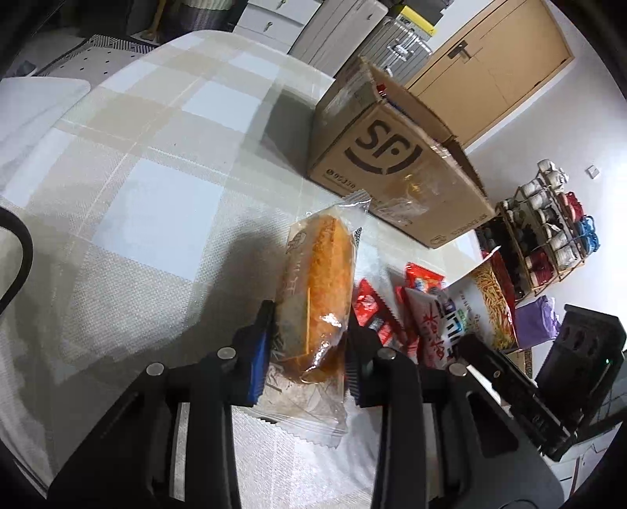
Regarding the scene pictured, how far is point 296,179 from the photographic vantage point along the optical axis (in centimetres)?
24.1

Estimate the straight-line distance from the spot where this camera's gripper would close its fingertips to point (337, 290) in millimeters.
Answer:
34

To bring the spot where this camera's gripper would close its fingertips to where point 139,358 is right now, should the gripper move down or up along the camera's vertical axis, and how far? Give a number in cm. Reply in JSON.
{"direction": "down", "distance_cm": 3.2}

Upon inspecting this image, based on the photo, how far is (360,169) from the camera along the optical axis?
0.750 ft

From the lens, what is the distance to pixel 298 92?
1.135 feet

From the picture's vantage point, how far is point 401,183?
23.5 centimetres

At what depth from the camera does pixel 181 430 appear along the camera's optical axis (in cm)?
8.9

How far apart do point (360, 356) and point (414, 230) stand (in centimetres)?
26.0

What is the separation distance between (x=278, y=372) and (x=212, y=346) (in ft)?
0.216

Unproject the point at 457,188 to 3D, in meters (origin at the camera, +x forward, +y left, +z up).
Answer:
(0.225, -0.165, 0.064)

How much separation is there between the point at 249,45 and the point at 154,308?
527 mm

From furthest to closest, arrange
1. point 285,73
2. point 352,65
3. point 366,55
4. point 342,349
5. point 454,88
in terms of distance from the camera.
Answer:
1. point 454,88
2. point 366,55
3. point 285,73
4. point 352,65
5. point 342,349

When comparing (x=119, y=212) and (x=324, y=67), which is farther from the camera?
(x=324, y=67)

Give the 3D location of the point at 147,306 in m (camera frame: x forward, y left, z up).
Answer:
(0.122, 0.101, -0.037)

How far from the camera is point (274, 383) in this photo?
90 millimetres

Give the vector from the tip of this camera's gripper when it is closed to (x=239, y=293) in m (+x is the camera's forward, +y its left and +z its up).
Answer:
(0.030, 0.049, 0.002)

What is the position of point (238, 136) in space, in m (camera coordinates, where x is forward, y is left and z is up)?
(0.225, 0.074, 0.115)

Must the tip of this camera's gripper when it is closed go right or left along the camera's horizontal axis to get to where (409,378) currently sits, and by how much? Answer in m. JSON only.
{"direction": "right", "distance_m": 0.031}

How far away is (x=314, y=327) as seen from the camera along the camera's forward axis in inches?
3.65

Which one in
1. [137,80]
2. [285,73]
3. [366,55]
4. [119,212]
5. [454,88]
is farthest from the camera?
[454,88]

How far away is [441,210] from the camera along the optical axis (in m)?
0.257

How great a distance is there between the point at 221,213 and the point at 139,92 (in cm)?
19.4

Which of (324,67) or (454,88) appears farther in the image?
(454,88)

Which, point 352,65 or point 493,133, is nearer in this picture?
point 352,65

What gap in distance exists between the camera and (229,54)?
305 millimetres

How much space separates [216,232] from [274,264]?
5.1 cm

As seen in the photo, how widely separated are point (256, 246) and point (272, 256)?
15mm
